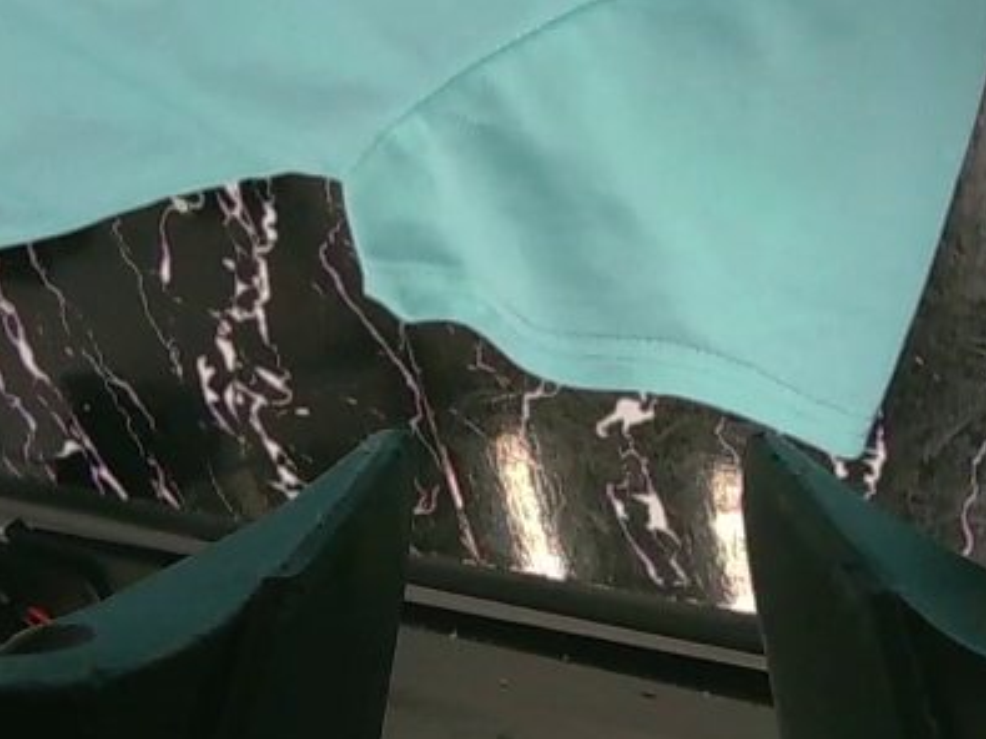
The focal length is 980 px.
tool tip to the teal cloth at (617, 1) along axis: 4.9 in
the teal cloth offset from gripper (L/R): 0.4 in to the right
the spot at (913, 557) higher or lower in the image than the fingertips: lower
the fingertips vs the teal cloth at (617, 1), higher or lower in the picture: lower
